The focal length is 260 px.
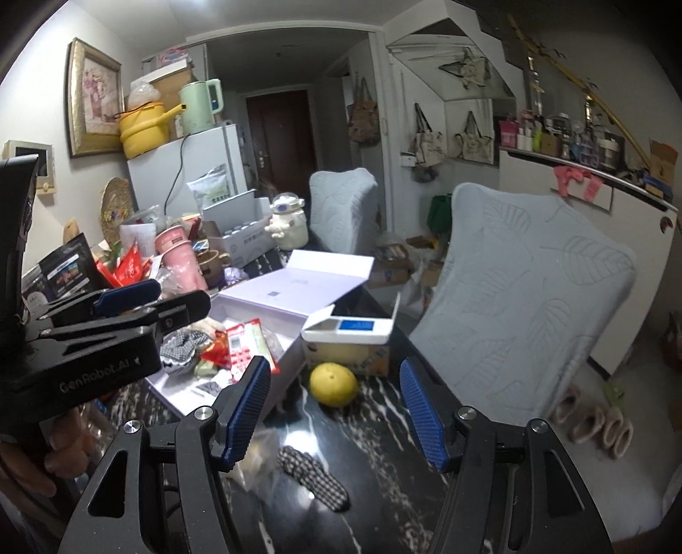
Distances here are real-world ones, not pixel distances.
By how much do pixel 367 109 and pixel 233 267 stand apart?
195.6 centimetres

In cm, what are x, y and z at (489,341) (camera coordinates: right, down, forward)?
(31.1, 10.3, 46.0)

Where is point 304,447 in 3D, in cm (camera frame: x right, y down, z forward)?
(-3.7, 18.2, 26.5)

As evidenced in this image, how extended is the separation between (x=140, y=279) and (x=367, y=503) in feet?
1.971

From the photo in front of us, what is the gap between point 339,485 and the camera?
0.209 metres

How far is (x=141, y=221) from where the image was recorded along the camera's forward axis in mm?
567

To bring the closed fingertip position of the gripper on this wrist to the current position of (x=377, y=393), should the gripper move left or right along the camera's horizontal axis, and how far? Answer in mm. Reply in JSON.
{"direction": "right", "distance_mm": 54}

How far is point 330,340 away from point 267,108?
3.899 m

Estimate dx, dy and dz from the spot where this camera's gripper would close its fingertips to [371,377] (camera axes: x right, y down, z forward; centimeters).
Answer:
(4.9, 8.3, 21.7)

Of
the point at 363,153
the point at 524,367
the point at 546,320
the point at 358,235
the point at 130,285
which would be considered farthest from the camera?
the point at 363,153

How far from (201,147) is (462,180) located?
1997mm

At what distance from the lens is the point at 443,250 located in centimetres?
194.6

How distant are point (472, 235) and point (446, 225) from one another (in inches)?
62.14

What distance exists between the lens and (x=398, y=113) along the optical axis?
1.611 meters

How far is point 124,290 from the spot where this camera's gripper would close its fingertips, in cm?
16.0

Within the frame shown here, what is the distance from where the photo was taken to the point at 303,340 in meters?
0.345

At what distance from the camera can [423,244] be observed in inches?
84.72

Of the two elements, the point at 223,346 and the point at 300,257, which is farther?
the point at 300,257

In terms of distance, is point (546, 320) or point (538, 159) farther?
point (538, 159)

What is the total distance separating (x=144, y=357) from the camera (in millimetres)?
83

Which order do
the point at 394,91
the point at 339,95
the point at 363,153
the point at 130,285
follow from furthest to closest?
the point at 339,95 → the point at 363,153 → the point at 394,91 → the point at 130,285

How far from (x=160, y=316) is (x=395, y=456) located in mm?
265

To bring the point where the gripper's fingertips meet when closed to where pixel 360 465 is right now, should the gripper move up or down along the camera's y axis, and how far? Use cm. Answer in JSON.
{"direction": "down", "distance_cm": 15.4}

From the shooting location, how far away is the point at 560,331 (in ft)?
1.069

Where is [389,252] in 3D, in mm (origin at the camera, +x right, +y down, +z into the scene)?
(384, -274, 1830)

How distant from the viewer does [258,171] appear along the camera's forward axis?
3.425m
